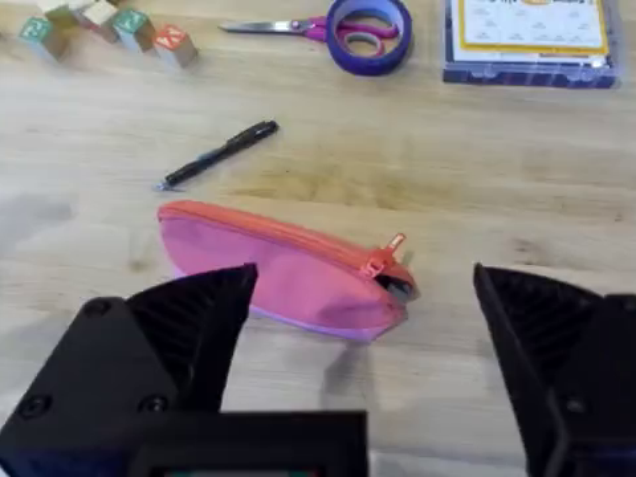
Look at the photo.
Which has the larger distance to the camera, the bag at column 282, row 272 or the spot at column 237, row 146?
the spot at column 237, row 146
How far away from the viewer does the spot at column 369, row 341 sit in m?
0.445 meters
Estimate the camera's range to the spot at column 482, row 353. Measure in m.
0.431 meters
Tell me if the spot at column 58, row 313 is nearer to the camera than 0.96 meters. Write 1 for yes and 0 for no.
1
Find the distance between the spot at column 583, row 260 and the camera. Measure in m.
0.451 meters
